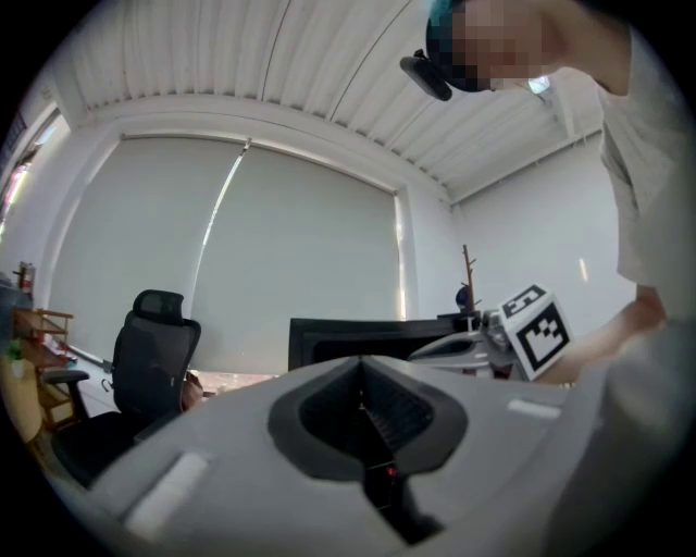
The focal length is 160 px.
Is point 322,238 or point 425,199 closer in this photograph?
point 322,238

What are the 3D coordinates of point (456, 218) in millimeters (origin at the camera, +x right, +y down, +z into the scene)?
(1463, -841, 2014)

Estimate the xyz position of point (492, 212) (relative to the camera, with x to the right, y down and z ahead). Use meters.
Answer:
(1.764, -0.822, 1.621)

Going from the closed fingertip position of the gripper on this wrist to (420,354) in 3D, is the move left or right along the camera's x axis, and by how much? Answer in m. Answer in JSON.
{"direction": "right", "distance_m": 0.083}

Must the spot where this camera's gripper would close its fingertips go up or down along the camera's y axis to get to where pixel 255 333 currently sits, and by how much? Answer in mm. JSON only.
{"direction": "down", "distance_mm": 305}

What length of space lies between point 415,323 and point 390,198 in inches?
72.18

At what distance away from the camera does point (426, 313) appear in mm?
1398

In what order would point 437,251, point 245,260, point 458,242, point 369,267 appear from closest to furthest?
point 245,260 < point 369,267 < point 437,251 < point 458,242

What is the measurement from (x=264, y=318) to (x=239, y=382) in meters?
0.451

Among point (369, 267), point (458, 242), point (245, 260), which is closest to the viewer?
point (245, 260)

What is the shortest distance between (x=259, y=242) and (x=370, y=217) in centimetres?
103.6

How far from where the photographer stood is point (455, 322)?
12.38 inches

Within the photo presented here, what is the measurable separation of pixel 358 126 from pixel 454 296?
2.066 m

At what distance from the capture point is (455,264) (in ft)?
5.937

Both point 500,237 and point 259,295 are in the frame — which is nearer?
point 259,295

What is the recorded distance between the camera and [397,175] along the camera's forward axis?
1613mm

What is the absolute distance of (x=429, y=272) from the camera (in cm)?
152.6

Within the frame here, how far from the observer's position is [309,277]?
1173 millimetres

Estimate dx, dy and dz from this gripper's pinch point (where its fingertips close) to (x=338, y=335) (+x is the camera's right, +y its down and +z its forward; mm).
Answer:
(-28, 34, 128)

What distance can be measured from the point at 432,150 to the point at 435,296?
1.608 m

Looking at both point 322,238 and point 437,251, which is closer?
point 322,238

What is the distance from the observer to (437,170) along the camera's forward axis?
1714mm

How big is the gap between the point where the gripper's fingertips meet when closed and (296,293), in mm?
1076

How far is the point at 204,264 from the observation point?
0.854 meters

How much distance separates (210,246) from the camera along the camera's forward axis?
887 millimetres

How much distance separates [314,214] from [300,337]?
124.6 centimetres

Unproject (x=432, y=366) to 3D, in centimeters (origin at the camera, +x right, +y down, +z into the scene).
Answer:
(9.1, 10.1, 16.3)
